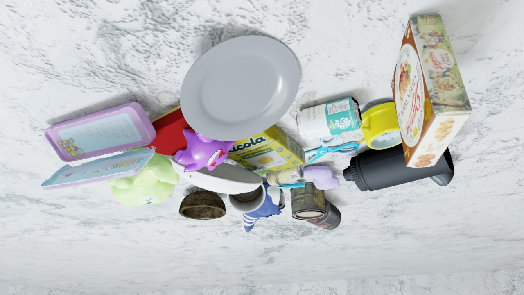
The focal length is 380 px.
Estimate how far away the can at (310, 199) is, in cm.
97.4
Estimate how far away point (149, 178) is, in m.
0.730
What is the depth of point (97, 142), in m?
0.573
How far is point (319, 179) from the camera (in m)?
0.862
